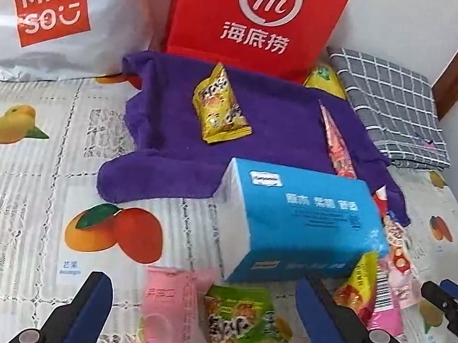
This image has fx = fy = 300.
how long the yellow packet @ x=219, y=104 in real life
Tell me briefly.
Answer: Around 3.1 inches, longest side.
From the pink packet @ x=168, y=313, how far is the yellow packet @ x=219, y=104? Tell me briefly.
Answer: 8.9 inches
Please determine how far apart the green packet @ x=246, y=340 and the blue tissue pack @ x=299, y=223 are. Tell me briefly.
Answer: About 3.8 inches apart.
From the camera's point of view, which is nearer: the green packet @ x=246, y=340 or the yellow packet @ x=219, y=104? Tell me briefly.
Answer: Closer: the green packet
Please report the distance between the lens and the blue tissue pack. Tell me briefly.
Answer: Approximately 8.7 inches.
